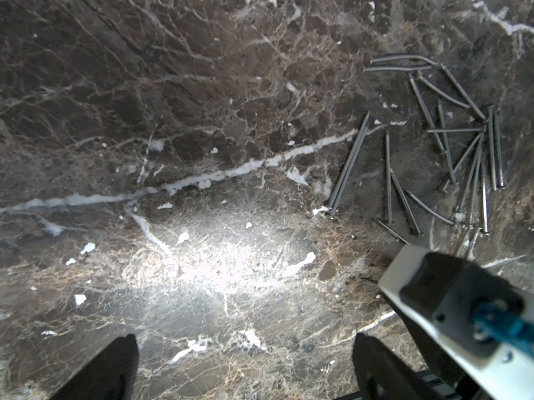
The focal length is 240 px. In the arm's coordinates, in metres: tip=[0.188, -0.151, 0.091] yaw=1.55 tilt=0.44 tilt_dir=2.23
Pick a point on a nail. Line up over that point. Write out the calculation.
Nail: at (400, 191)
Where the gripper would land: (207, 265)
Offset right in the image ≈ 0.165 m
Offset up in the image ≈ 0.042 m
Image right, in the arm's axes = (cos(yaw), sin(yaw)) = (cos(1.55), sin(1.55)) = (0.021, 1.000)
Image up, in the arm's axes = (-sin(yaw), cos(yaw)) = (-1.000, 0.021)
Move = offset right × image right + offset up × image up = 0.165 × (0.021, 1.000) + 0.042 × (-1.000, 0.021) = (-0.039, 0.166) m
Goal = tip + move = (0.188, -0.151) + (-0.039, 0.166) = (0.149, 0.015) m
Distance to move = √((-0.039)² + 0.166²) = 0.171 m
Lined up before moving (within 0.02 m)? 0.171 ≥ 0.02, so no
